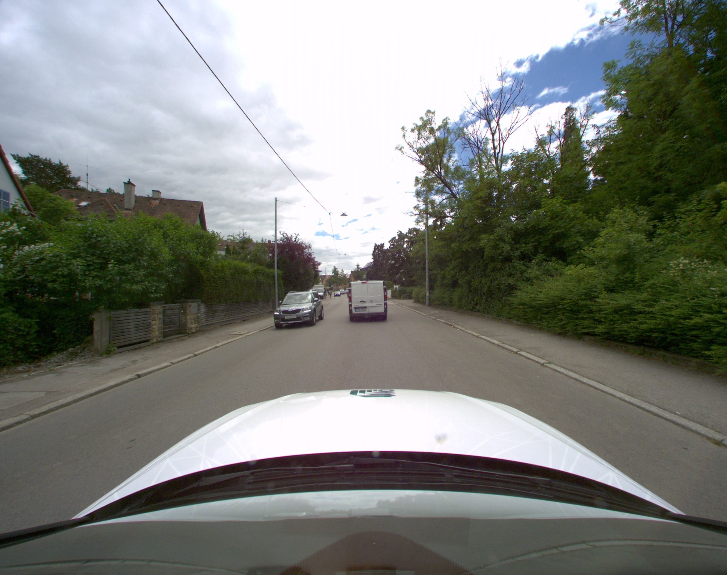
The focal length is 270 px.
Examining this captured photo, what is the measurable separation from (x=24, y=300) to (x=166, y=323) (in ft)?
10.4

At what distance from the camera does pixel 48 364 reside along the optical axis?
582cm

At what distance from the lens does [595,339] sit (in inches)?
263

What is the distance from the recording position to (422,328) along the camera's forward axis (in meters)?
10.4

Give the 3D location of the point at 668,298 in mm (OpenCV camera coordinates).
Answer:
(5430, 232, 4928)

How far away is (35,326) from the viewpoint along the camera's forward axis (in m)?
6.20

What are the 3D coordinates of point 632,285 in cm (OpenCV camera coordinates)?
(574, -1, 591)

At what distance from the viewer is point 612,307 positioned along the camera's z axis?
5.90 metres

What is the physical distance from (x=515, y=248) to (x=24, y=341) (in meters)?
14.5

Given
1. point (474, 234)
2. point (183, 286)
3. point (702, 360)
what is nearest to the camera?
point (702, 360)

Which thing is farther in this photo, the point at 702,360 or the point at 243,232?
the point at 243,232

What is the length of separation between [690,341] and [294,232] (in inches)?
923

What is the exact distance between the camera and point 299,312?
12.1 m

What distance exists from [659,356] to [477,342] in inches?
137

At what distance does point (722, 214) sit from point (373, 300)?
33.2 ft

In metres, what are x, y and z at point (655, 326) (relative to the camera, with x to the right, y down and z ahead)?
(5.44, 0.76, 5.15)

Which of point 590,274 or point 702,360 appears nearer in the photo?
point 702,360

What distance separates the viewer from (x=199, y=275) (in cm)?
1070

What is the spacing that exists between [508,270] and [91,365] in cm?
1263

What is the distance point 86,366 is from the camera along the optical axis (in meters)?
5.77

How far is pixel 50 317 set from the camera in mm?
6560

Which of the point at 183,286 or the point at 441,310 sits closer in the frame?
the point at 183,286

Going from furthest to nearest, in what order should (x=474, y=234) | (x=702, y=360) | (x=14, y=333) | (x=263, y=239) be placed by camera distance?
1. (x=263, y=239)
2. (x=474, y=234)
3. (x=14, y=333)
4. (x=702, y=360)
